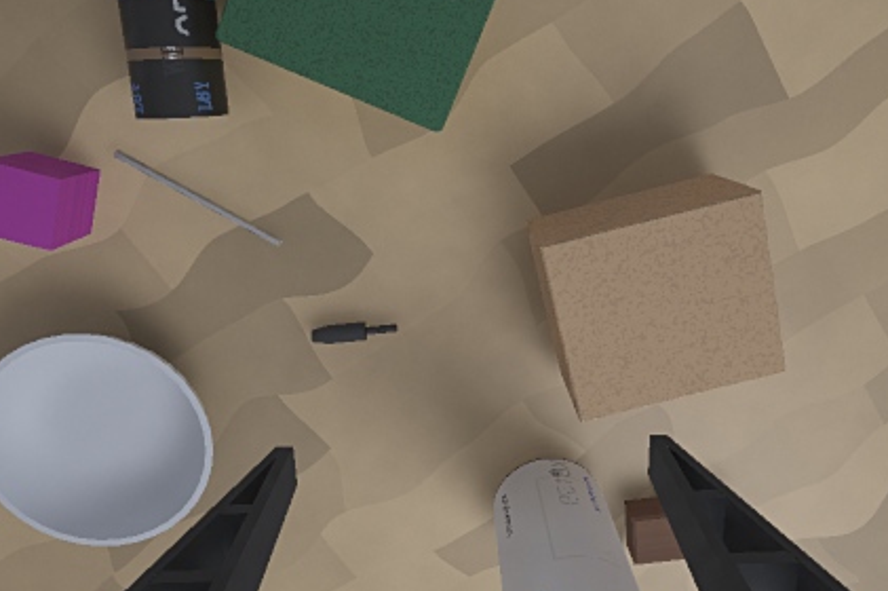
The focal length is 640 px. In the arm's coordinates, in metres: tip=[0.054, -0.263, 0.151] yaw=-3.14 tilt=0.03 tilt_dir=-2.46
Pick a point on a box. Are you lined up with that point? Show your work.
Box: pixel (659, 294)
Where the gripper would land: (460, 297)
Gap right in the image ≈ 0.073 m
Gap up in the image ≈ 0.014 m
Image right, in the arm's axes = (cos(yaw), sin(yaw)) = (cos(-3.14), sin(-3.14)) = (-1.000, -0.002)
Image up, in the arm's axes = (-sin(yaw), cos(yaw)) = (0.002, -1.000)
Move = gap right × image right + gap up × image up = 0.073 × (-1.000, -0.002) + 0.014 × (0.002, -1.000) = (-0.073, -0.014) m
New position = tip + move = (0.054, -0.263) + (-0.073, -0.014) = (-0.019, -0.277) m
Length of the move = √((-0.073)² + (-0.014)²) = 0.074 m
Lined up (within 0.02 m)? 0.074 ≥ 0.02, so no
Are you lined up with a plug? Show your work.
Plug: pixel (346, 332)
Where the gripper would land: (460, 297)
Gap right in the image ≈ -0.050 m
Gap up in the image ≈ -0.012 m
Image right, in the arm's axes = (cos(yaw), sin(yaw)) = (cos(-3.14), sin(-3.14)) = (-1.000, -0.002)
Image up, in the arm's axes = (-sin(yaw), cos(yaw)) = (0.002, -1.000)
Move = gap right × image right + gap up × image up = -0.050 × (-1.000, -0.002) + (-0.012) × (0.002, -1.000) = (0.050, 0.012) m
New position = tip + move = (0.054, -0.263) + (0.050, 0.012) = (0.104, -0.251) m
Length of the move = √(0.050² + 0.012²) = 0.051 m
Lined up (within 0.02 m)? 0.051 ≥ 0.02, so no
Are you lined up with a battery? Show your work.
Battery: pixel (169, 26)
Where the gripper would land: (460, 297)
Gap right in the image ≈ -0.100 m
Gap up in the image ≈ 0.114 m
Image right, in the arm's axes = (cos(yaw), sin(yaw)) = (cos(-3.14), sin(-3.14)) = (-1.000, -0.002)
Image up, in the arm's axes = (-sin(yaw), cos(yaw)) = (0.002, -1.000)
Move = gap right × image right + gap up × image up = -0.100 × (-1.000, -0.002) + 0.114 × (0.002, -1.000) = (0.100, -0.114) m
New position = tip + move = (0.054, -0.263) + (0.100, -0.114) = (0.154, -0.377) m
Length of the move = √(0.100² + (-0.114)²) = 0.152 m
Lined up (within 0.02 m)? 0.152 ≥ 0.02, so no
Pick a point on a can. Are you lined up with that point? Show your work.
Can: pixel (564, 560)
Where the gripper would land: (460, 297)
Gap right in the image ≈ 0.034 m
Gap up in the image ≈ -0.080 m
Image right, in the arm's axes = (cos(yaw), sin(yaw)) = (cos(-3.14), sin(-3.14)) = (-1.000, -0.002)
Image up, in the arm's axes = (-sin(yaw), cos(yaw)) = (0.002, -1.000)
Move = gap right × image right + gap up × image up = 0.034 × (-1.000, -0.002) + (-0.080) × (0.002, -1.000) = (-0.034, 0.080) m
New position = tip + move = (0.054, -0.263) + (-0.034, 0.080) = (0.020, -0.183) m
Length of the move = √((-0.034)² + 0.080²) = 0.087 m
Lined up (within 0.02 m)? 0.087 ≥ 0.02, so no
